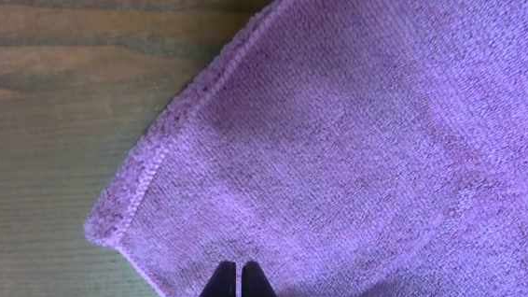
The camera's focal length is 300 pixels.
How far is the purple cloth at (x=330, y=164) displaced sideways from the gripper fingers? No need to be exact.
Right by 4cm.
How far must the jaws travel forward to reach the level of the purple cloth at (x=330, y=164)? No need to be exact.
5cm.
